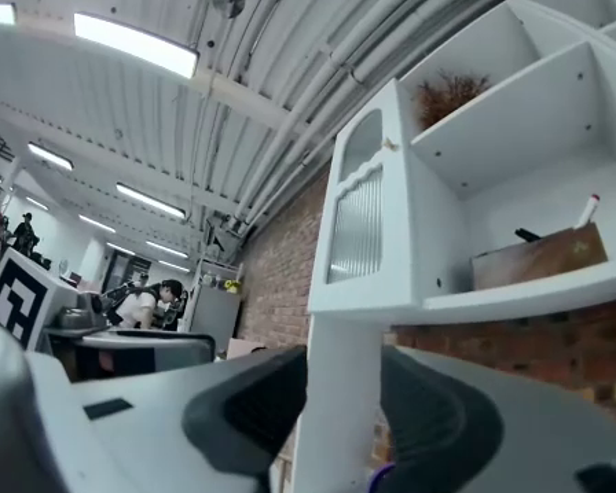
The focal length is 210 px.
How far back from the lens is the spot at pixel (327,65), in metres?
0.936 meters

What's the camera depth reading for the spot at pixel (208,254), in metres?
4.199 meters

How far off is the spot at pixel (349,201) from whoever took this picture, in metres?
0.496 meters

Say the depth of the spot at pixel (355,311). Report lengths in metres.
0.351 meters

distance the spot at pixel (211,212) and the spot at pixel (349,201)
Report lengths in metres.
3.666 meters

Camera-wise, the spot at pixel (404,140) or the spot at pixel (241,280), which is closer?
the spot at pixel (404,140)

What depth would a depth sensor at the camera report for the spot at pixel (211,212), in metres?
3.622 meters

